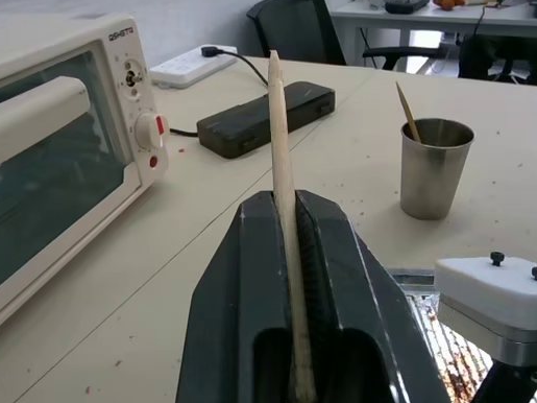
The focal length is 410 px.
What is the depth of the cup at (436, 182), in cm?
39.0
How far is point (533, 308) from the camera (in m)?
0.13
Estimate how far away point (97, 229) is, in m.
0.37
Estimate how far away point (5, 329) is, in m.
0.32
